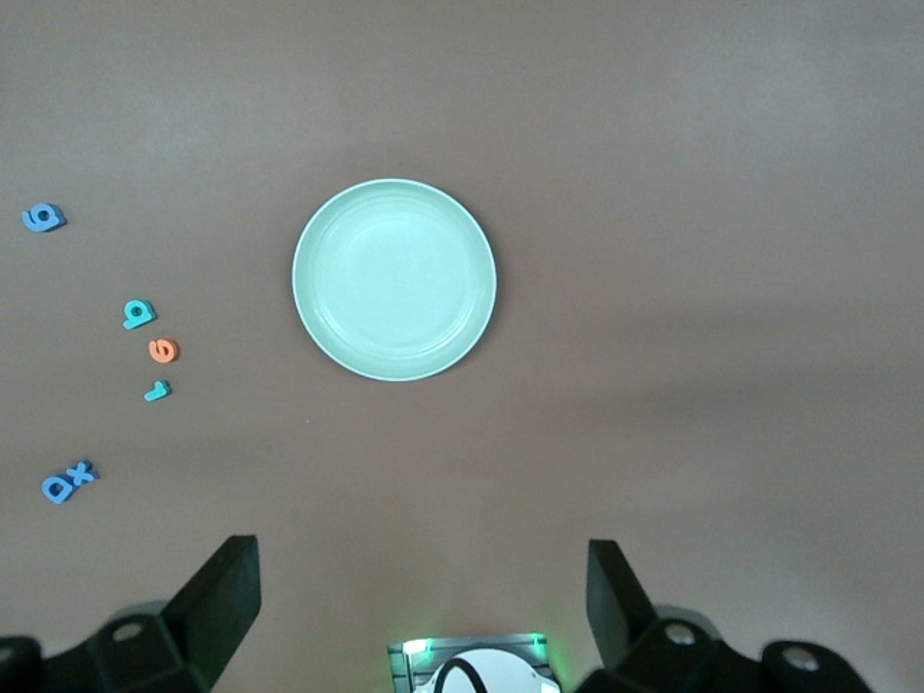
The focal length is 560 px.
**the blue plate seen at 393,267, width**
I'd say 19.7 cm.

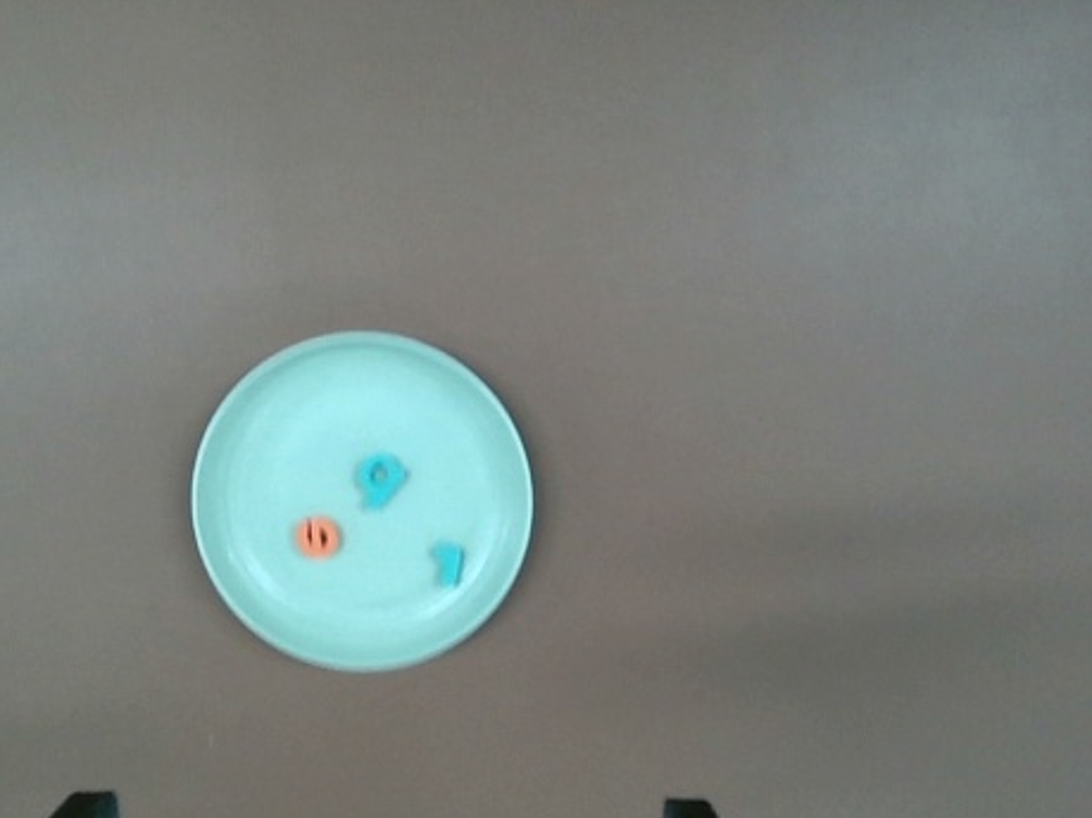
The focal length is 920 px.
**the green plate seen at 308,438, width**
I'd say 19.8 cm.

